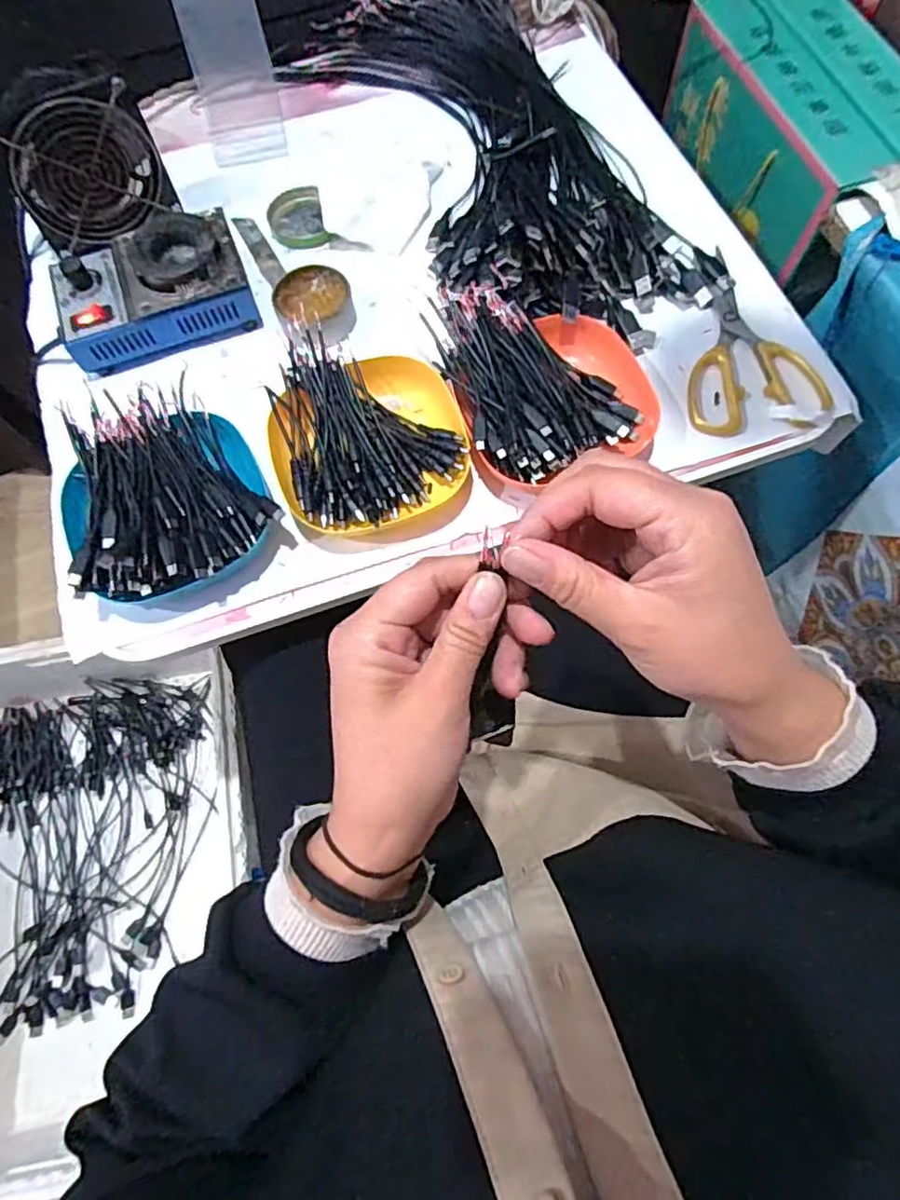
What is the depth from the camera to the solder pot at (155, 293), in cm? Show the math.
Opposite edges: (58, 319), (241, 260)
Actual size across the line of sight ≈ 15.8 cm
Size in pixels = sqrt((241 - 58)^2 + (319 - 260)^2) = 192 px
Focal length ≈ 640 px
Depth = focal length * actual size / size in pixels = 640 * 15.8 / 192 = 52.7 cm
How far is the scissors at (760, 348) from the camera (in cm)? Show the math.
Opposite edges: (719, 250), (719, 437)
Actual size across the line of sight ≈ 14.9 cm
Size in pixels = 437 - 250 = 187 px
Depth = focal length * actual size / size in pixels = 640 * 14.9 / 187 = 51.0 cm
